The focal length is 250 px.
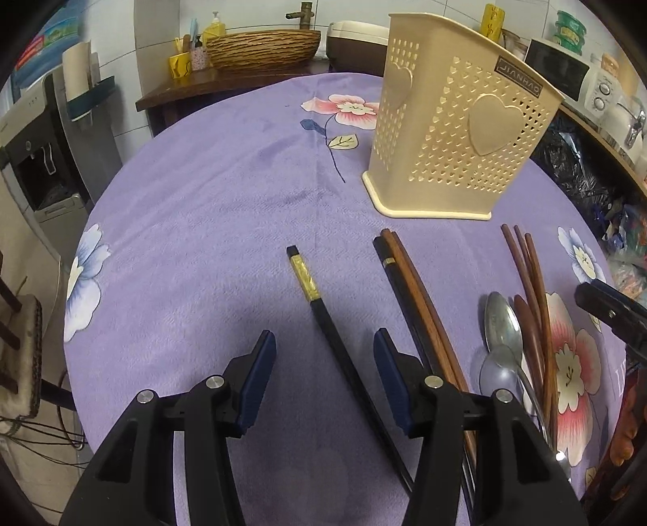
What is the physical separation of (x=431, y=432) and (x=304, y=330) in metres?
0.091

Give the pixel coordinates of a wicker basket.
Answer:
(263, 48)

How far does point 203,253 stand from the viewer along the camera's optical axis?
153mm

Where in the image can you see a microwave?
(562, 68)

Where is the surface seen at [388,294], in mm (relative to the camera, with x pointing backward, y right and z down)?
(-150, 40, 14)

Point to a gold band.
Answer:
(305, 276)

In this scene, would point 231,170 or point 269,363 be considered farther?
point 231,170

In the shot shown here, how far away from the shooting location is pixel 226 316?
0.131 m

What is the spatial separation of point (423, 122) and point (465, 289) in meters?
0.117

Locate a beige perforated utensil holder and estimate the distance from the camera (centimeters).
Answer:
[457,134], 12.8 centimeters

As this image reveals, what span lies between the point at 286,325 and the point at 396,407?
78 mm

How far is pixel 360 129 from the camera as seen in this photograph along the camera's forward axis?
11.14 inches

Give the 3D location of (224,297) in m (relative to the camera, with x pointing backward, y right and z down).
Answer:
(-0.137, -0.059, 0.015)

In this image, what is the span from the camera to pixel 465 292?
158mm

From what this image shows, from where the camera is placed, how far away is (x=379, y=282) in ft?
0.507

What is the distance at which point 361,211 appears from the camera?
0.622ft

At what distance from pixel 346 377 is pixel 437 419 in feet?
0.233

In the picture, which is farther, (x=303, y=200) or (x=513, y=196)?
(x=513, y=196)

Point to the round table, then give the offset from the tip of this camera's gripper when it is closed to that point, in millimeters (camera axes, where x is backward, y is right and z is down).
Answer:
[201,202], offset (-50, -100, -92)

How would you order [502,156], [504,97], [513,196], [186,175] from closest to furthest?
[504,97], [502,156], [186,175], [513,196]

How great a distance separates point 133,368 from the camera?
103mm

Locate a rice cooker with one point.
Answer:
(356,36)

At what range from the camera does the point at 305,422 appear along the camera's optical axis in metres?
0.105
